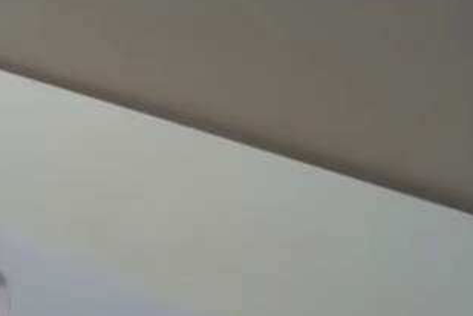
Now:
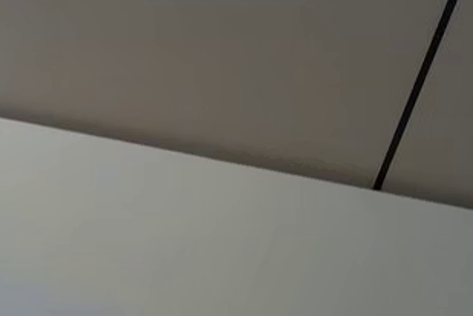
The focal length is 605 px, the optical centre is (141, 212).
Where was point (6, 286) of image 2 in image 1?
out of view
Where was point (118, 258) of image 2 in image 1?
out of view
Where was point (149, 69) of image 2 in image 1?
out of view
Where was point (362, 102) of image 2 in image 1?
out of view
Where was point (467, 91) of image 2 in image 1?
out of view
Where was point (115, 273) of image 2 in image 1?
out of view
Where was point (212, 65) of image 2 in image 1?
out of view
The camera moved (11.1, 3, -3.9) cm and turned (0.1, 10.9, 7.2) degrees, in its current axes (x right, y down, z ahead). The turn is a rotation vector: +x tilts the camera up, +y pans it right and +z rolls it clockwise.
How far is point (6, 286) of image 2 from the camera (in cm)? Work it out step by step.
In image 1: out of view, so can't triangulate
Depth by eye ≈ 31.2 cm
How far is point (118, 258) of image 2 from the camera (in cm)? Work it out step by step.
In image 1: out of view, so can't triangulate
Depth by eye ≈ 32.6 cm
